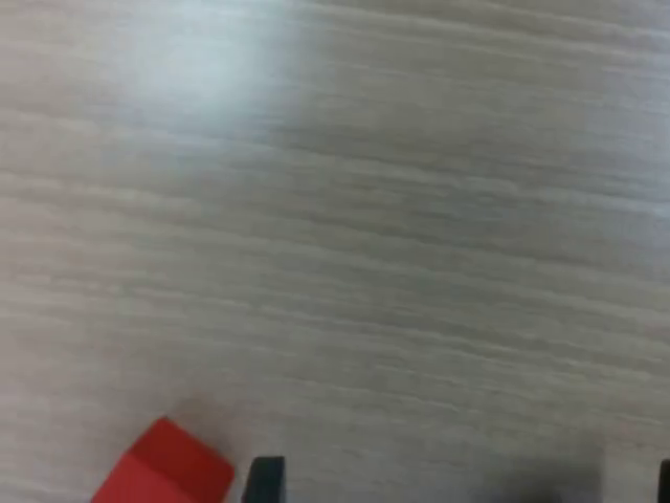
How far back from the lens is pixel (369, 323), in metres? No need to be exact.
Answer: 0.17 m
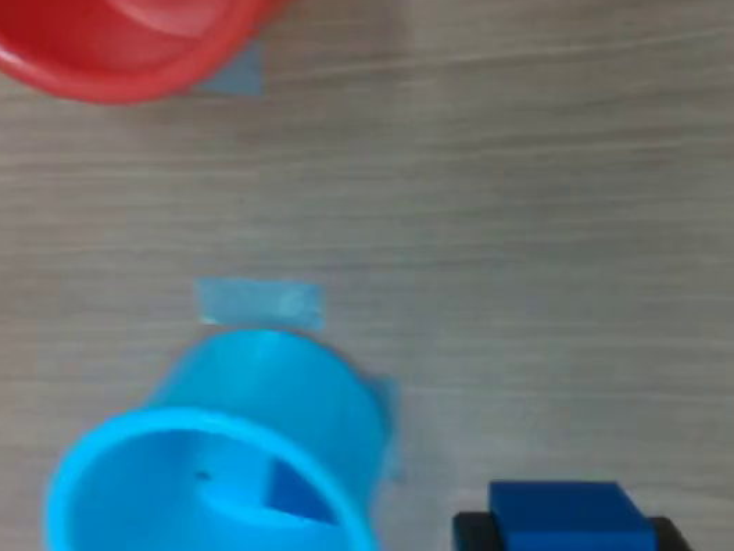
How far back from the lens is pixel (237, 367), in metres? No need to be exact.
Answer: 0.27 m
